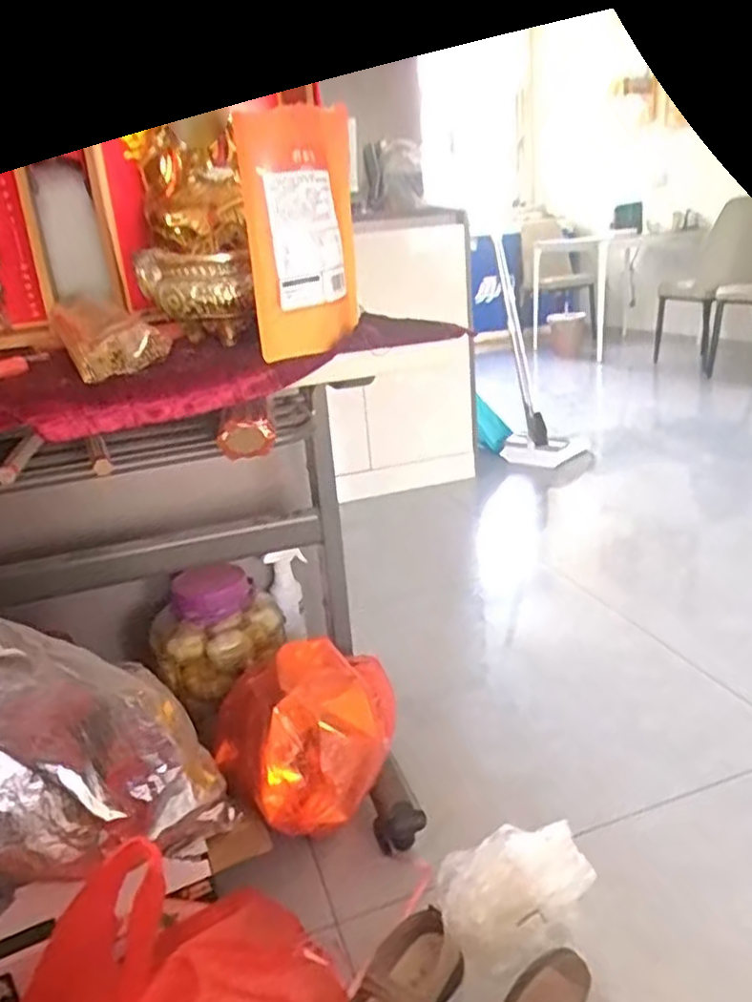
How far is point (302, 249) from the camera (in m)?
0.65
